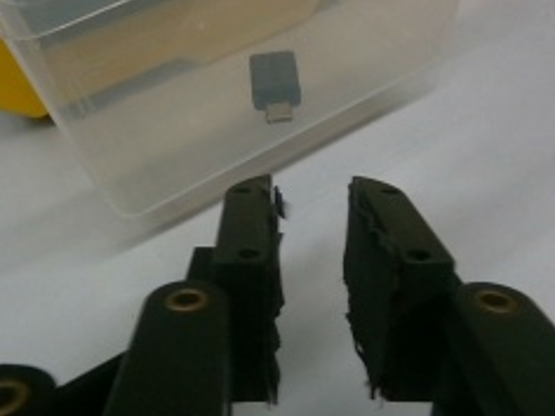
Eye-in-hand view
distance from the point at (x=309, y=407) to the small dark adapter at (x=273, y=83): 82 mm.
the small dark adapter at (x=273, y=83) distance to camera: 131 mm.
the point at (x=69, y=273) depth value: 156 mm.
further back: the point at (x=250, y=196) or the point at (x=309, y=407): The point at (x=309, y=407).
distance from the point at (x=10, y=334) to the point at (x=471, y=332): 131 mm.
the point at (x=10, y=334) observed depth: 145 mm.
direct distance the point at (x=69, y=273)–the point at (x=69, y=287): 5 mm.
